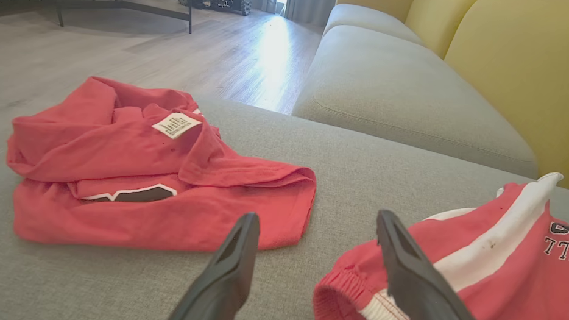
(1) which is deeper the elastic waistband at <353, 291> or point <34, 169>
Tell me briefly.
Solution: I think point <34, 169>.
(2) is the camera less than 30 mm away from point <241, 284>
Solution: No.
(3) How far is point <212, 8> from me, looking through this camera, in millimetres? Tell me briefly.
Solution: Point <212, 8> sits about 3076 mm away.
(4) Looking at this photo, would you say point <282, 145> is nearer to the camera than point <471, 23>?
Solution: Yes.
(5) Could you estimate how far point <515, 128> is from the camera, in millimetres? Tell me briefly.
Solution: Approximately 763 mm.
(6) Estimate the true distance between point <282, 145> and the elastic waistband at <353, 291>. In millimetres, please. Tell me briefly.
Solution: Somewhere around 231 mm.
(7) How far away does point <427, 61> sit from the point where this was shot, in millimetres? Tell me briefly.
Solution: About 1071 mm.
